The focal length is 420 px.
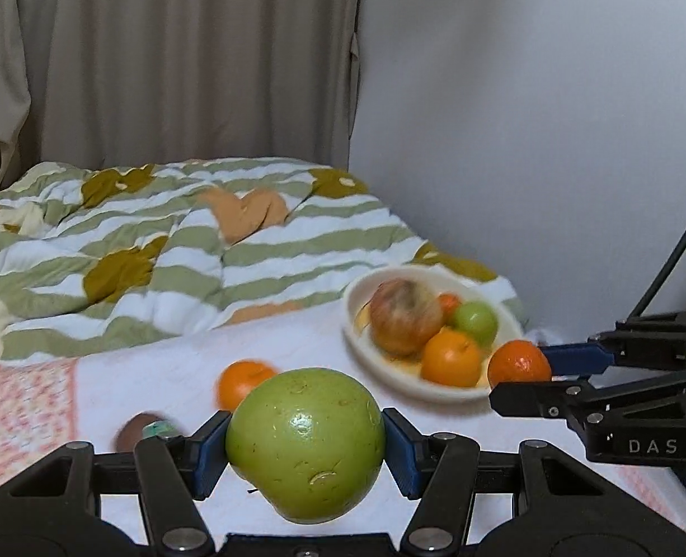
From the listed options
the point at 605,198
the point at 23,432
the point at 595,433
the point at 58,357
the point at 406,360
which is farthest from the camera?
the point at 605,198

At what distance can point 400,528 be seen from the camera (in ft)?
0.859

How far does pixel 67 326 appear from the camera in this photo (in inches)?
23.63

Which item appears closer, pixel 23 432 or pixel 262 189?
pixel 23 432

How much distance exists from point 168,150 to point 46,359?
3.317 ft

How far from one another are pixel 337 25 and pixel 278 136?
491 mm

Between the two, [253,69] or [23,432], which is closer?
[23,432]

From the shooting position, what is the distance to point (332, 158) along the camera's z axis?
5.082ft

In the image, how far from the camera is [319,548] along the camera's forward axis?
57 mm

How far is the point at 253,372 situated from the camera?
1.019 feet

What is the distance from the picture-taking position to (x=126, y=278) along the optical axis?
699 millimetres

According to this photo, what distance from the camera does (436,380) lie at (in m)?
0.355

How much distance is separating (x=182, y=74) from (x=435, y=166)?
0.861 meters

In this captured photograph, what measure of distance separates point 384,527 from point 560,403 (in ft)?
0.572

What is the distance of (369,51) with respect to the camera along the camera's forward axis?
1.287m

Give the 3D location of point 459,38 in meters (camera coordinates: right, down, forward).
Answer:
(0.320, -0.649, 0.962)

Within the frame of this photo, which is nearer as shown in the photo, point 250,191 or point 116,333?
point 116,333

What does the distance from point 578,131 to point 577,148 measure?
0.127 feet

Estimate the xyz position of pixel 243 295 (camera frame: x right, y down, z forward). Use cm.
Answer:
(-18.3, 3.0, 76.0)

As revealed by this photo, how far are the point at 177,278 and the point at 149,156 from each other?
33.95 inches

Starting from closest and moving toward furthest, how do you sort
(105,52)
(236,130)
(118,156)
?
1. (105,52)
2. (118,156)
3. (236,130)

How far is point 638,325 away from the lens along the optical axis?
0.642 ft

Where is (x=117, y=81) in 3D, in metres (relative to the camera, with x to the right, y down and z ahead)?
(-0.707, -0.666, 1.109)
